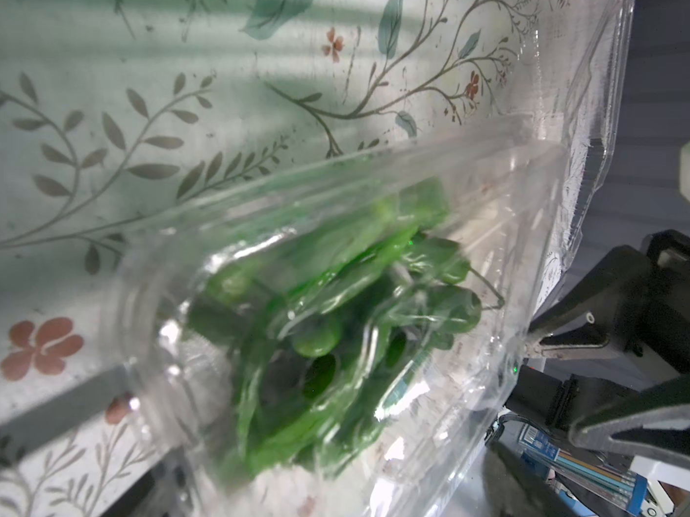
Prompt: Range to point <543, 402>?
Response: 43.0 centimetres

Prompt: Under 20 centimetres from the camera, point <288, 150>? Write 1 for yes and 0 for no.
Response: 1

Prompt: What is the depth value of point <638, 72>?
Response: 50.5 centimetres

